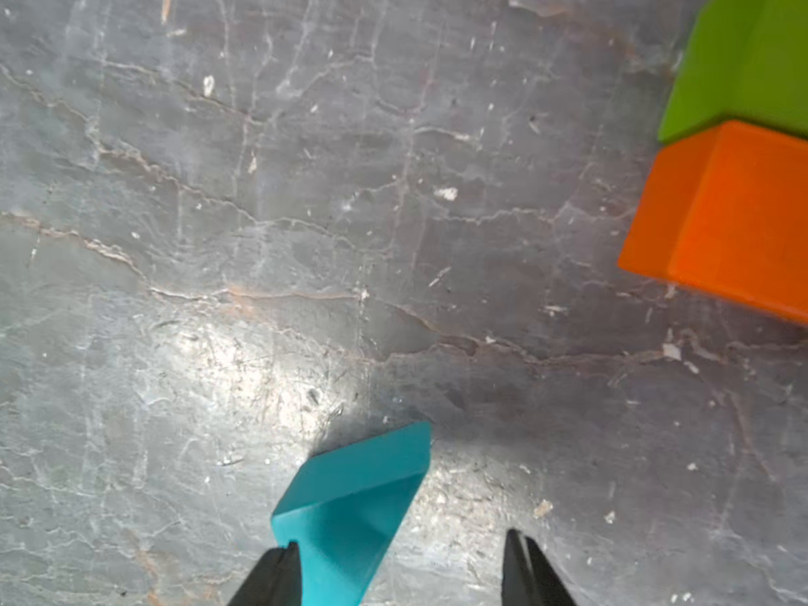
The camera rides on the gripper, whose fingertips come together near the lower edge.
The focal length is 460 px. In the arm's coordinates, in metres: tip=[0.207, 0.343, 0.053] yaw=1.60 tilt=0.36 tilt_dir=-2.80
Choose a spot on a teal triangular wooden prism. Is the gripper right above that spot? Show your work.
Teal triangular wooden prism: pixel (352, 524)
Spot straight below the gripper: (421, 490)
Offset right in the image ≈ -0.015 m
Offset up in the image ≈ 0.006 m (measured in the arm's xy plane; from this camera angle, the point appears below the landing spot)
Image right, in the arm's axes = (cos(yaw), sin(yaw)) = (cos(1.60), sin(1.60)) = (-0.029, 1.000)
Image up, in the arm's axes = (-sin(yaw), cos(yaw)) = (-1.000, -0.029)
Move = offset right × image right + offset up × image up = -0.015 × (-0.029, 1.000) + 0.006 × (-1.000, -0.029) = (-0.006, -0.015) m
Goal = tip + move = (0.207, 0.343) + (-0.006, -0.015) = (0.201, 0.328) m
Length of the move = √((-0.006)² + (-0.015)²) = 0.016 m
Lined up (within 0.02 m)? 0.016 < 0.02, so yes
